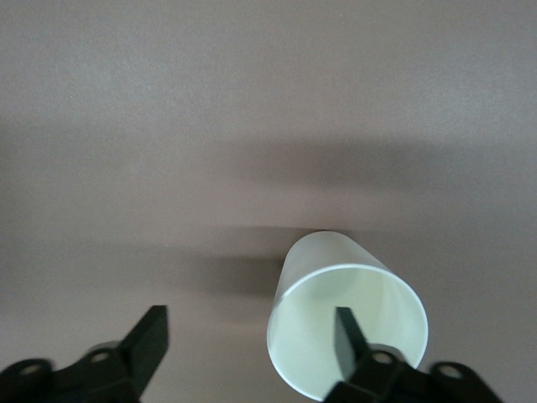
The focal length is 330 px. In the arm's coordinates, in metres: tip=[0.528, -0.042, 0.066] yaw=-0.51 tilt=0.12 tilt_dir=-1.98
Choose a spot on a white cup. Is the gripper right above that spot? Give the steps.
White cup: at (308, 327)
Going straight down, the gripper lands at: (255, 270)
Error right in the picture ≈ 0.034 m
Error up in the picture ≈ -0.027 m
Picture right, in the arm's axes = (cos(yaw), sin(yaw)) = (cos(-0.51), sin(-0.51)) = (0.873, -0.488)
Picture up, in the arm's axes = (-sin(yaw), cos(yaw)) = (0.488, 0.873)
Move = error right · picture right + error up · picture up = 0.034 · (0.873, -0.488) + (-0.027) · (0.488, 0.873) = (0.017, -0.040) m
New position = tip + move = (0.528, -0.042) + (0.017, -0.040) = (0.545, -0.082) m
Length of the move = √(0.017² + (-0.040)²) = 0.043 m
Lined up (within 0.02 m)? 0.043 ≥ 0.02, so no
